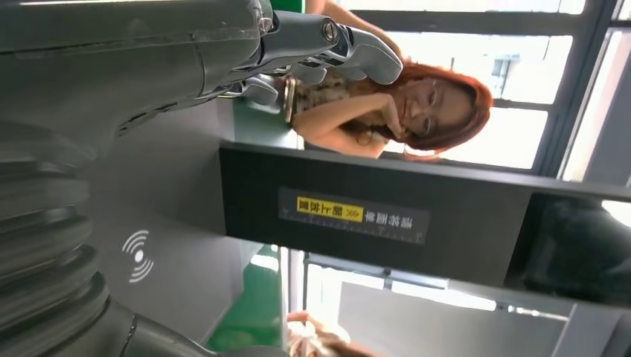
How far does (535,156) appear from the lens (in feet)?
5.605

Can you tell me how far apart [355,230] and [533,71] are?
173.1cm

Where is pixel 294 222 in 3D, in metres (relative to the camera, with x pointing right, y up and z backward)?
(-0.026, -0.056, -0.383)

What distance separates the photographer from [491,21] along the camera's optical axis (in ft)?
5.230

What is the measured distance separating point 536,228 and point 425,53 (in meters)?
1.662

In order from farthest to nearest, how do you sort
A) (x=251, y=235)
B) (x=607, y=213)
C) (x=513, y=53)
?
(x=513, y=53), (x=251, y=235), (x=607, y=213)

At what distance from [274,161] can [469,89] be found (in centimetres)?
43.5

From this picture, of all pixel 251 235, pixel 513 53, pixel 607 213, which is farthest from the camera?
pixel 513 53

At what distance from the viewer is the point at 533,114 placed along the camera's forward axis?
1655 mm

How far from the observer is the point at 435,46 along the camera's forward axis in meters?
1.729

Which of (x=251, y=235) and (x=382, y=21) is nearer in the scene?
(x=251, y=235)

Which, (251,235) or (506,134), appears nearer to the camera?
(251,235)

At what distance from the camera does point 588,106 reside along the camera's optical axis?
1561mm

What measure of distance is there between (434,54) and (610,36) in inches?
29.83

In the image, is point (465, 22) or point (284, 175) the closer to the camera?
point (284, 175)

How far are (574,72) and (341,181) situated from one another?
1.781 meters

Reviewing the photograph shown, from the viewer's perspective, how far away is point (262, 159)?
14.57 inches

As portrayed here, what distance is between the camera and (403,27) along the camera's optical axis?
68.60 inches

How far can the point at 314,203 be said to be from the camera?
36.9 cm

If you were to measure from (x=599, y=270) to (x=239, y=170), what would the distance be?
38.6 cm

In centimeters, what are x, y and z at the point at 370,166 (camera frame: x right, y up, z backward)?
(5.8, 1.0, -33.9)

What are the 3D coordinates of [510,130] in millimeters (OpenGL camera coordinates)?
(1046, 244, -1712)

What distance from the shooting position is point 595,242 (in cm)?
30.2
